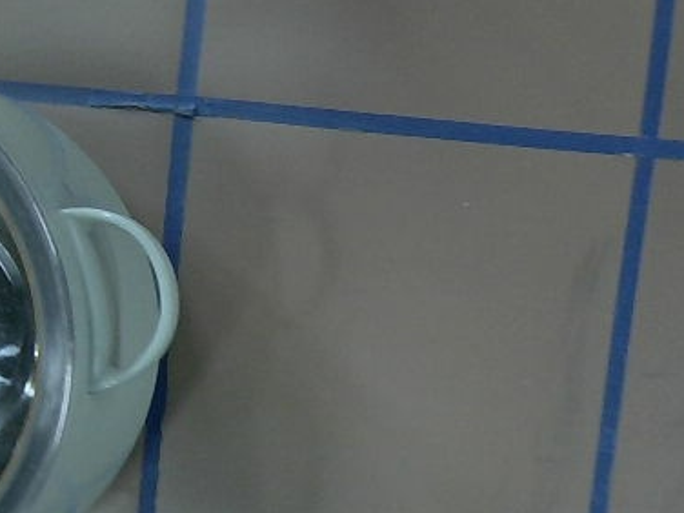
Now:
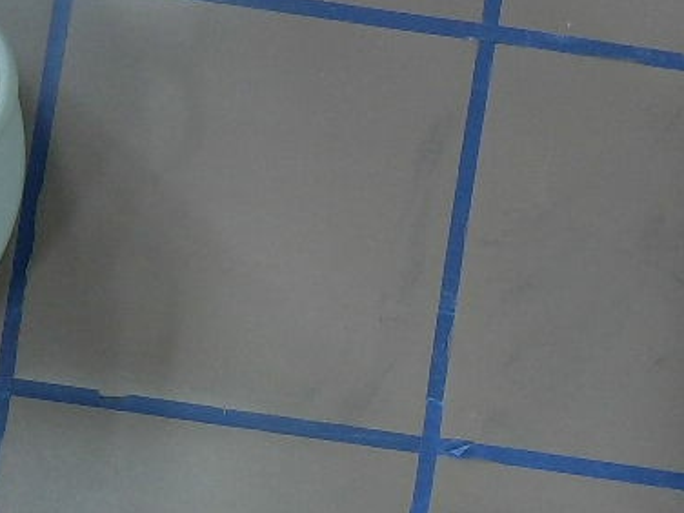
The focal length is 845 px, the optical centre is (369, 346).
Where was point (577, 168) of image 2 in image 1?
out of view
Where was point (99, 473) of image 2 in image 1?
out of view
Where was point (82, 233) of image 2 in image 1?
[216, 384]
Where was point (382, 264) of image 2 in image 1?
[536, 403]
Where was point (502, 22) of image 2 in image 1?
[662, 135]
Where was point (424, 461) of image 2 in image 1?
out of view
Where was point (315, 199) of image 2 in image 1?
[462, 336]
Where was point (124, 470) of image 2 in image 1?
out of view
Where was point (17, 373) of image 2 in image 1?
out of view
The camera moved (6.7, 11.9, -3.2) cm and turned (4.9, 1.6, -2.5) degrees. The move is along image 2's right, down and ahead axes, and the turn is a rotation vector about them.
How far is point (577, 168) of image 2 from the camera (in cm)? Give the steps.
Same point in image 1: out of view, so can't triangulate
Depth by eye ≈ 48.1 cm
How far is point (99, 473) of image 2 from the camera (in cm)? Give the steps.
Same point in image 1: out of view, so can't triangulate
Depth by eye ≈ 47.9 cm
